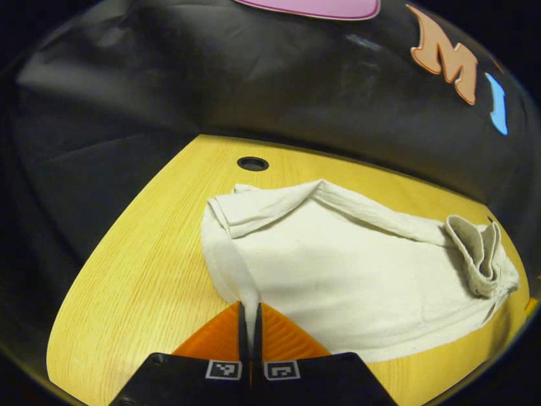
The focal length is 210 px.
For this photo, is the spot at pixel column 186, row 141 or the spot at pixel column 246, row 171 closer to the camera?
The spot at pixel column 246, row 171.
Depth estimate for the spot at pixel column 383, row 199, please.
Roughly 331 mm.
What's the camera depth reading for the spot at pixel column 237, row 244?
Roughly 189 mm.
is the spot at pixel column 298, row 107 closer than 900 mm to the camera
Answer yes or no.
Yes.
What depth would a depth sensor at the camera report for the spot at pixel column 274, row 184?
Roughly 307 mm.
What depth would a depth sensor at the camera report for the spot at pixel column 181, row 300?
Roughly 140 mm.
If you measured straight from the spot at pixel column 274, row 184 to the spot at pixel column 181, row 300 with a ruler, what would you get?
Roughly 220 mm.
need distance the spot at pixel column 383, row 199 to the spot at pixel column 186, row 141
Roughly 419 mm.
